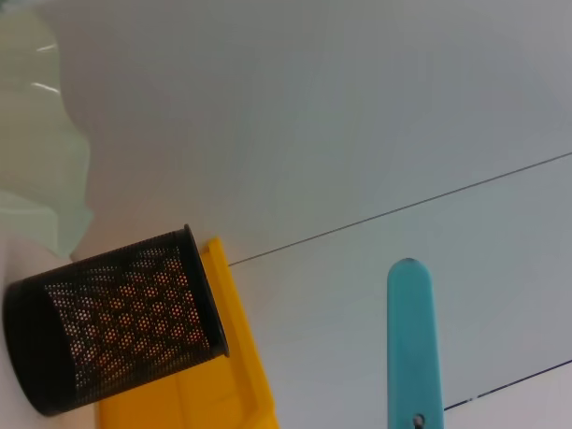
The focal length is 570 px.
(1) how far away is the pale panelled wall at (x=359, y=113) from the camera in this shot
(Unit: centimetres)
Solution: 47.5
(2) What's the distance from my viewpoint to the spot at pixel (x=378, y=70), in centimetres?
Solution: 45.6
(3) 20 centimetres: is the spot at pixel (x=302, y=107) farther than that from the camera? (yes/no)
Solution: Yes
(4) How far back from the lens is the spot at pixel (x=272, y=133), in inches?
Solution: 18.2
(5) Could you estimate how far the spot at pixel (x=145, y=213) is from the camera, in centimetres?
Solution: 47.2
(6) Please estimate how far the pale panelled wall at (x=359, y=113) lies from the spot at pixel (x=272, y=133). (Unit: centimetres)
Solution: 7.5
